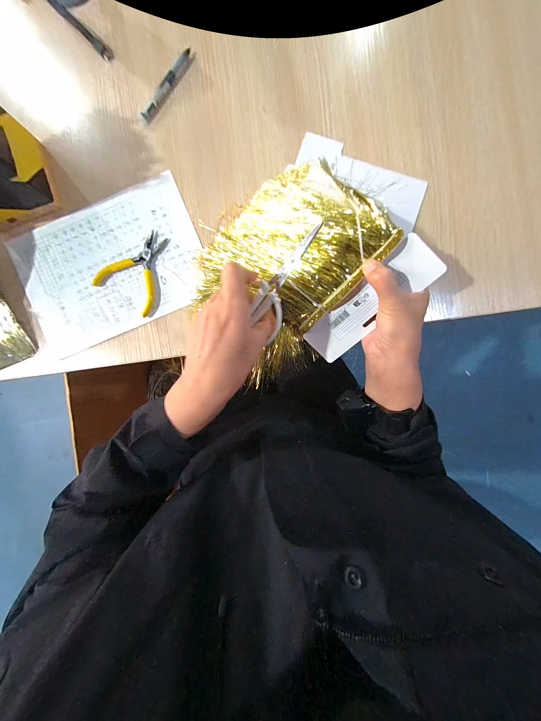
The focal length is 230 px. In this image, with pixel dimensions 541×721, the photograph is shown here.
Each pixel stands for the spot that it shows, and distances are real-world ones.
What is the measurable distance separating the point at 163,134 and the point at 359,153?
27.8cm

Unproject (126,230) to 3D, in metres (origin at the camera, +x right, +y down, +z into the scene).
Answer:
(-0.205, -0.185, 0.329)

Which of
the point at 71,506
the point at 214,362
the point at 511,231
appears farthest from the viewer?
the point at 511,231

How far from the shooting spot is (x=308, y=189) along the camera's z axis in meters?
0.260

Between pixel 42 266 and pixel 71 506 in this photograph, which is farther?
pixel 42 266

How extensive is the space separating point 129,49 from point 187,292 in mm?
358

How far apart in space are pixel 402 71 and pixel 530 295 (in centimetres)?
36.1

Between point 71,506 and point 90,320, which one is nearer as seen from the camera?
point 71,506

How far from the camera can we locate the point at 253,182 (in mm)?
323

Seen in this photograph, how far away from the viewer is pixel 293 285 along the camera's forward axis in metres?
0.282

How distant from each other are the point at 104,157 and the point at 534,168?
1.971 feet

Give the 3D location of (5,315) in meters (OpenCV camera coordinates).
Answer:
(-0.362, -0.061, 0.316)

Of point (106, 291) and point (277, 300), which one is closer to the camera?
point (277, 300)

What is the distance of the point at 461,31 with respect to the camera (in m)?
0.322

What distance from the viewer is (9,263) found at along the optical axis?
0.326 m

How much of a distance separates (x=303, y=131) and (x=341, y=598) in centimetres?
54.0

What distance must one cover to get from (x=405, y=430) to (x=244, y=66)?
54.1cm

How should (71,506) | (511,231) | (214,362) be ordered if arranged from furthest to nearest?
1. (511,231)
2. (71,506)
3. (214,362)

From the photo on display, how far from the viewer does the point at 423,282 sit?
0.252m

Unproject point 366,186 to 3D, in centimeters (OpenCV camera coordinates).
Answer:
(13.0, -23.6, 31.4)

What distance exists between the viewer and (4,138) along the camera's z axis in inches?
10.93

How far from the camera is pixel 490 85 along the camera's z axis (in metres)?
0.321

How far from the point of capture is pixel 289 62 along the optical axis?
326 millimetres
